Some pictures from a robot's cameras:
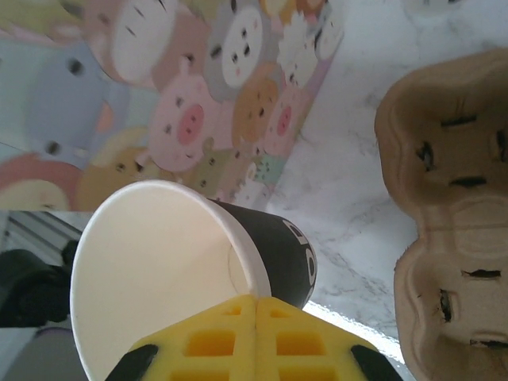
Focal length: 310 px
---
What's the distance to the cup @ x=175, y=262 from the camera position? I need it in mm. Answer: 159
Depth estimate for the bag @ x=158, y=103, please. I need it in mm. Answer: 171
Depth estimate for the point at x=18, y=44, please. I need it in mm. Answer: 113
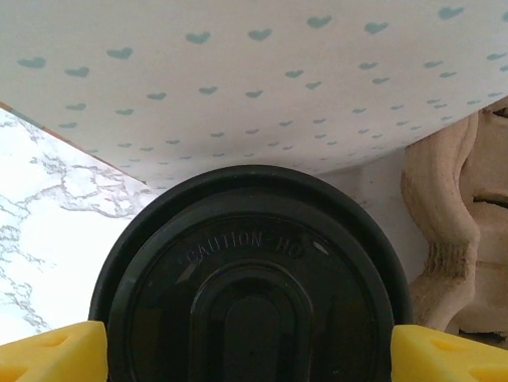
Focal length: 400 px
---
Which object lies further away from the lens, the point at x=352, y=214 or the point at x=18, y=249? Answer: point at x=18, y=249
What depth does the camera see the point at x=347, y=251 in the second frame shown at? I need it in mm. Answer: 97
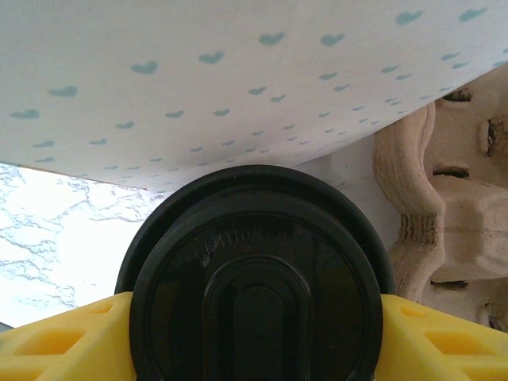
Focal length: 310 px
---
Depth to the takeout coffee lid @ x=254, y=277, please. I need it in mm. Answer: 81
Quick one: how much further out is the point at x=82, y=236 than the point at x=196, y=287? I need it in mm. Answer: 122
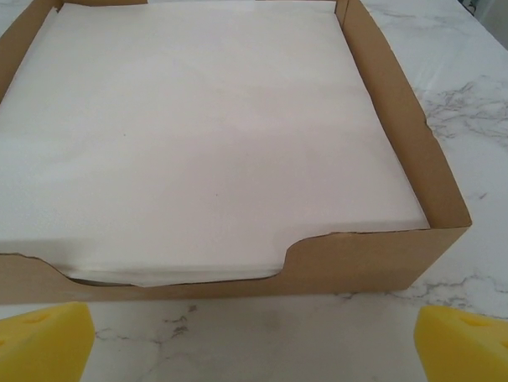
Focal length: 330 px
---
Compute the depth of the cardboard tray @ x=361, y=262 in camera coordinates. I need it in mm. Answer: 127
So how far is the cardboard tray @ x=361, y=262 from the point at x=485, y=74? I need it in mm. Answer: 238
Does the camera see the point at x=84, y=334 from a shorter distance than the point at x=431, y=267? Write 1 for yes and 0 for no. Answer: 1
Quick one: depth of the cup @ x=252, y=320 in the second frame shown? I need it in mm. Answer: 93
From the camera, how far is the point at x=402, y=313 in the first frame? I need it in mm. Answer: 197
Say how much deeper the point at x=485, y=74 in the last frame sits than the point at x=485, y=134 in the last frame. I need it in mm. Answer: 44
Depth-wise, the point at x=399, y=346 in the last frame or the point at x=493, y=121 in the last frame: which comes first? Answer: point at x=399, y=346 in the last frame
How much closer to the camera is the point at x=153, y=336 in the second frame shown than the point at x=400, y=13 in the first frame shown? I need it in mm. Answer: 195
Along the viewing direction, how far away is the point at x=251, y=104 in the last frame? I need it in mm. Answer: 173
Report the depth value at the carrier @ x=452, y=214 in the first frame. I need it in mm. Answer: 192
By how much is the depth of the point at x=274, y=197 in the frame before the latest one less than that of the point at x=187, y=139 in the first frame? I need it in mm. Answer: 118
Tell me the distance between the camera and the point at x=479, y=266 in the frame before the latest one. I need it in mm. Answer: 144
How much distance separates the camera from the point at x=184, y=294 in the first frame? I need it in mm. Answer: 162
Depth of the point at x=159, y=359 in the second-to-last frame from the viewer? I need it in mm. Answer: 81
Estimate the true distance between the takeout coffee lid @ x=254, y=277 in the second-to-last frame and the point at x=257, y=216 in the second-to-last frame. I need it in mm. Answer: 16
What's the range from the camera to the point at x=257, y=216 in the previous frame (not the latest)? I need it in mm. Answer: 83
